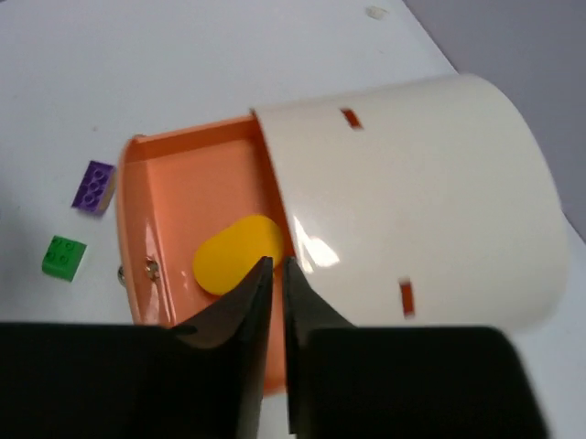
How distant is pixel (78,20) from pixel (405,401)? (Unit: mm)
655 mm

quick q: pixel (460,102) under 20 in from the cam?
yes

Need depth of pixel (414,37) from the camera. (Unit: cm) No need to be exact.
53 cm

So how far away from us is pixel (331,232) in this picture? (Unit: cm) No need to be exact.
19 cm

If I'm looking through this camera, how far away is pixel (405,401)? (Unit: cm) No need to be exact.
3 cm

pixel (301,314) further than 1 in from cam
yes

